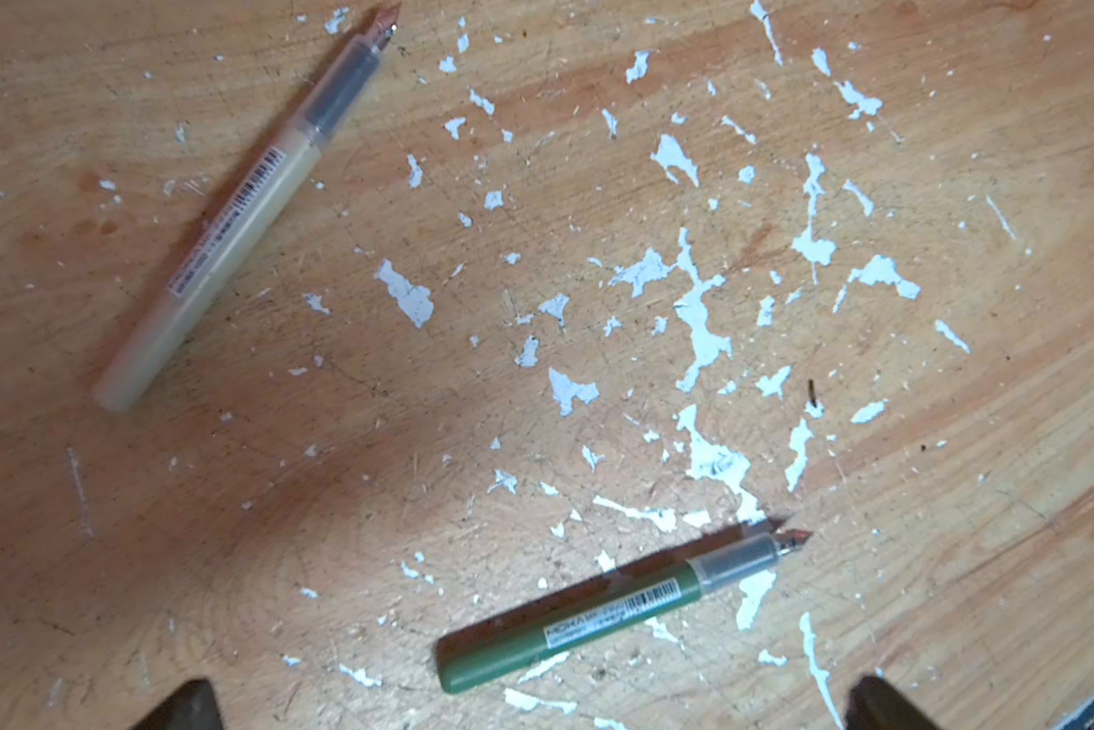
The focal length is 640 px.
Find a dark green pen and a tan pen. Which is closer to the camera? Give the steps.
Dark green pen: pixel (644, 596), depth: about 18.9 cm
Tan pen: pixel (234, 229), depth: about 16.2 cm
Depths: 16.2 < 18.9
Closer: tan pen
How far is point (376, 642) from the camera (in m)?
0.178
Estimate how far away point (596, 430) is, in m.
0.199
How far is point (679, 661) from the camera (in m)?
0.204
